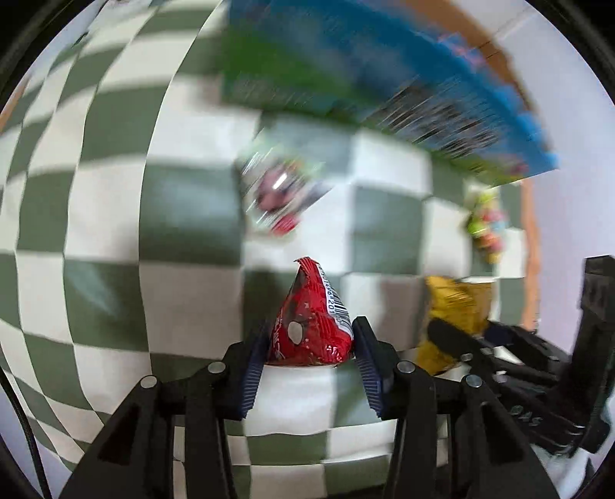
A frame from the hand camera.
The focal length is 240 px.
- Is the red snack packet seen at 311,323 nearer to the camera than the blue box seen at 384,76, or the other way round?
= red snack packet
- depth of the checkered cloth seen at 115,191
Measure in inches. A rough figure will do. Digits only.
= 6
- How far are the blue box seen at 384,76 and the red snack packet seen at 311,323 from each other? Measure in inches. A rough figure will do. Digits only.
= 7
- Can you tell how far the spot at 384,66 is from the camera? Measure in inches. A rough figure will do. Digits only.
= 5
